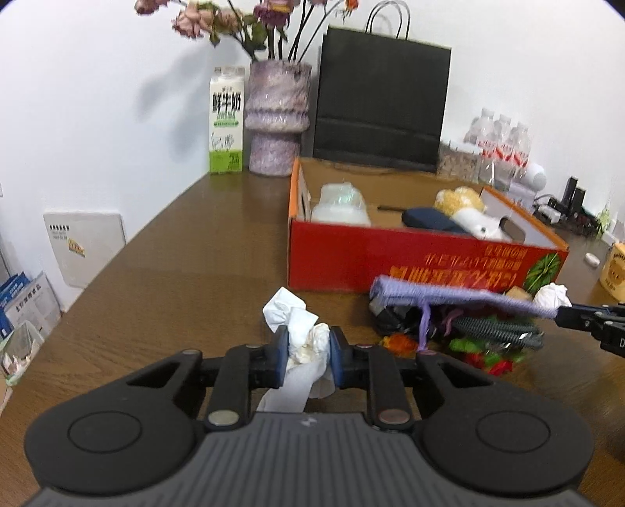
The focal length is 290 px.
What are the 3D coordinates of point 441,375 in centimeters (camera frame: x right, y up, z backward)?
(4.0, -3.5, -7.7)

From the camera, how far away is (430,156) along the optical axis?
54.1 centimetres

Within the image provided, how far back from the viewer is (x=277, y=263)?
1.003ft

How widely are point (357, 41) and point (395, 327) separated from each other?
0.526 m

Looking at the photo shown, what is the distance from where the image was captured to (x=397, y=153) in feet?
1.793

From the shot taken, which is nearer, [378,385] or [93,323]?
[378,385]

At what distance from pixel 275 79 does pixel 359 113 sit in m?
0.176

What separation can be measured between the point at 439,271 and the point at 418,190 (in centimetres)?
23.5

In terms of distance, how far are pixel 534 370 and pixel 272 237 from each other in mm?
322

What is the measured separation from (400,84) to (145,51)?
636 millimetres

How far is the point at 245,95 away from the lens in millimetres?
523

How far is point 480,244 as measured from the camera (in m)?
0.236

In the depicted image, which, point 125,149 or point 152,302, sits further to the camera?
point 125,149

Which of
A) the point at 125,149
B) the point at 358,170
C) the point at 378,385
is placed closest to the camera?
the point at 378,385

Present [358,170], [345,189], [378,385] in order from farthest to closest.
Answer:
[358,170], [345,189], [378,385]

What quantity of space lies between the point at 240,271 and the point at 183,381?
218 mm

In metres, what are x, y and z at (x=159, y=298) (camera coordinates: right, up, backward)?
(-0.137, -0.035, -0.240)

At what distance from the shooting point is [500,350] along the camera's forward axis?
0.177 meters

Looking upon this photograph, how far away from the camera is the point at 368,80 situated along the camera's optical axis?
0.479 metres

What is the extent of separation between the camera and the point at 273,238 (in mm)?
352

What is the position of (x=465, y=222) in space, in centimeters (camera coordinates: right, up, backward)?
(21.4, 5.3, -35.9)

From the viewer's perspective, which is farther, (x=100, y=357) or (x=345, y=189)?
(x=345, y=189)

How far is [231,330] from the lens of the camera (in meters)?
0.218
